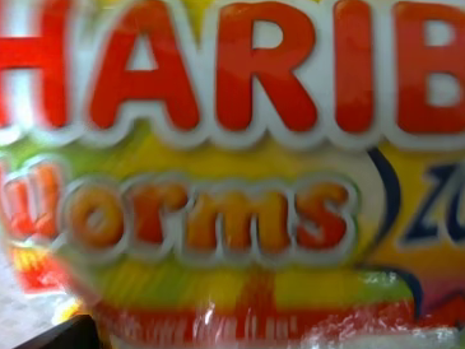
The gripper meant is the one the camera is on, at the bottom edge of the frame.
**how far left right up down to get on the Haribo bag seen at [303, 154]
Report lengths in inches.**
0.1in to the right and 1.9in up to line up with the Haribo bag.

